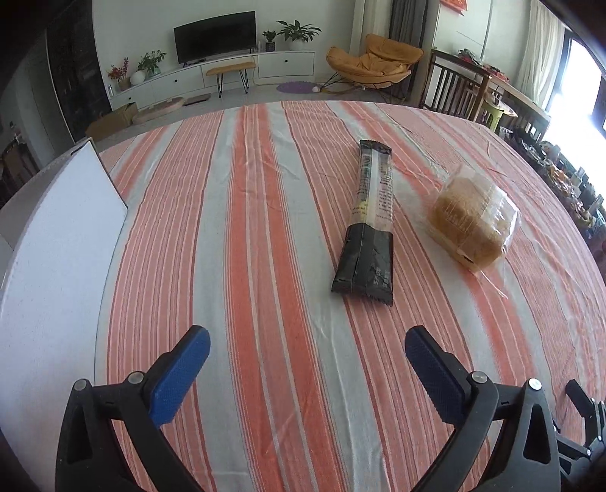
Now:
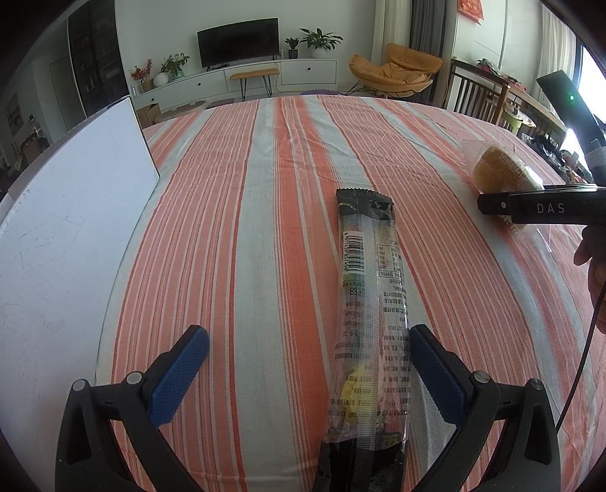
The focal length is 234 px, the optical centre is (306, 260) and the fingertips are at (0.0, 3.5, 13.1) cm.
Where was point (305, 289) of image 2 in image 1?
[248, 320]
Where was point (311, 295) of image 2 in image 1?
[252, 322]
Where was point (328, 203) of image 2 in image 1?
[273, 239]
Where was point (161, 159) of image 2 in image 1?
[129, 186]
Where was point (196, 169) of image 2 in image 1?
[160, 200]
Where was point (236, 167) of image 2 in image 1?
[194, 198]
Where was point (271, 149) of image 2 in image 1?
[227, 175]
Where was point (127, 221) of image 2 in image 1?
[103, 260]
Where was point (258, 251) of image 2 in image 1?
[210, 288]
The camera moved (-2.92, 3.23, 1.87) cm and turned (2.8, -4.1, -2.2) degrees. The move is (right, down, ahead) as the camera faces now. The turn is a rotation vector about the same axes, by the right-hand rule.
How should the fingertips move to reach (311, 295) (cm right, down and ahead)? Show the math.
In image 1: (252, 322)
Lens distortion: small
With the camera's turn undone = (252, 322) rotated by (-2.8, 4.1, 2.2) degrees = (266, 332)
Disparity in x = 266 - 311 = -45 px
Pixels from centre = 266 - 306 = -40 px
Depth = (focal length * move right - pixels from centre * move ahead) / disparity = (234 * (-2.92) - (-40) * 1.87) / (-45) = (-683.28 - (-74.8)) / (-45) = -608.48 / (-45) = 13.5 cm
Right of the camera = (x - centre x) * depth / focal length = (311 - 306) * 13.5 / 234 = 0.3 cm
Down from the camera = (y - centre y) * depth / focal length = (295 - 260) * 13.5 / 234 = 2.0 cm
Offset = (right, down, depth) - fingertips = (0.3, 2.0, 13.5) - (0.0, 3.5, 13.1) = (0.3, -1.5, 0.4) cm
If I closed now, would that point be between the fingertips? maybe
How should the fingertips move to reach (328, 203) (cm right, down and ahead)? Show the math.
In image 1: (273, 239)
Lens distortion: small
With the camera's turn undone = (273, 239) rotated by (-2.8, 4.1, 2.2) degrees = (291, 250)
Disparity in y = 250 - 203 = 47 px
Pixels from centre = 250 - 260 = -10 px
Depth = (focal length * move down - pixels from centre * move ahead) / disparity = (234 * 3.23 - (-10) * 1.87) / 47 = (755.82 - (-18.7)) / 47 = 774.52 / 47 = 16.5 cm
Right of the camera ~ 1.7 cm
Down from the camera ~ -4.1 cm
Offset = (right, down, depth) - fingertips = (1.7, -4.1, 16.5) - (0.0, 3.5, 13.1) = (1.7, -7.6, 3.4) cm
If I closed now, would that point be between the fingertips? no
